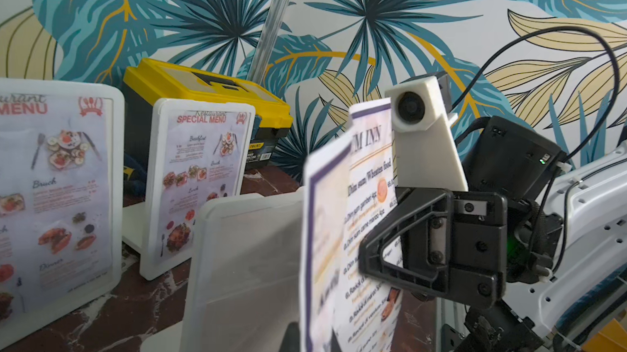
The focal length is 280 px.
<question>Relative to the camera, where is the menu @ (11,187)? Axes are x right, y down, z forward; units are meters.</question>
<answer>-0.237, 0.010, 0.222</answer>
